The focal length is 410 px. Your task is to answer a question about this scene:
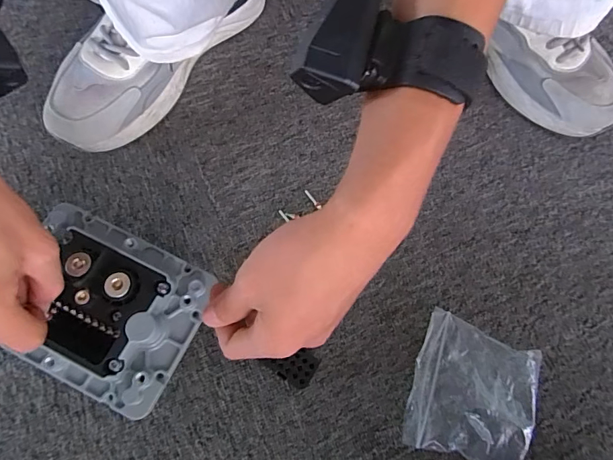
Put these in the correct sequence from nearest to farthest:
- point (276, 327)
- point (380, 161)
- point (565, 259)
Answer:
1. point (380, 161)
2. point (276, 327)
3. point (565, 259)

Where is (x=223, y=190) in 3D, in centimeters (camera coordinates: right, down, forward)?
(-8.0, -3.8, 39.7)

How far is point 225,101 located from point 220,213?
0.416ft

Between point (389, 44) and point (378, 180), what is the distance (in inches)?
2.88

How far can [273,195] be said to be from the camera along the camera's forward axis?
0.40 meters

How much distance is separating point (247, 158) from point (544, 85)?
301 mm

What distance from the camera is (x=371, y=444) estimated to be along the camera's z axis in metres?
0.33

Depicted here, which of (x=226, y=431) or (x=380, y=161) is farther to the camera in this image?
(x=226, y=431)

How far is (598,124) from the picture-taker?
0.39 metres

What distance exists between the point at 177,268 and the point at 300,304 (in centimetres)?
15.3

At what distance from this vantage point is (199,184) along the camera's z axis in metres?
0.40

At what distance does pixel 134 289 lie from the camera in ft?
1.01

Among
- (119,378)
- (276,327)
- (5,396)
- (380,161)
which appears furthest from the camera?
(5,396)

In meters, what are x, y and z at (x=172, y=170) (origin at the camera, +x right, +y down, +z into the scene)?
(-0.131, -0.059, 0.403)

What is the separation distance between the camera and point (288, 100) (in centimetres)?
42.9

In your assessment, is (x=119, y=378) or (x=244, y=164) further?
(x=244, y=164)

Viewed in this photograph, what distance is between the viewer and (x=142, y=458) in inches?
12.93

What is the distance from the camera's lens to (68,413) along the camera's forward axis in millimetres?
337

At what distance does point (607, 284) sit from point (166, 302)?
0.39m

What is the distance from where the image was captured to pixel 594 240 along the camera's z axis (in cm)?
39.0

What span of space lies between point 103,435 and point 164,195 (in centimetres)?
20.6

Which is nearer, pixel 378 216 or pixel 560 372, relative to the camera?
pixel 378 216

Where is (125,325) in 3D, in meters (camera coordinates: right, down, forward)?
(-0.129, 0.068, 0.299)
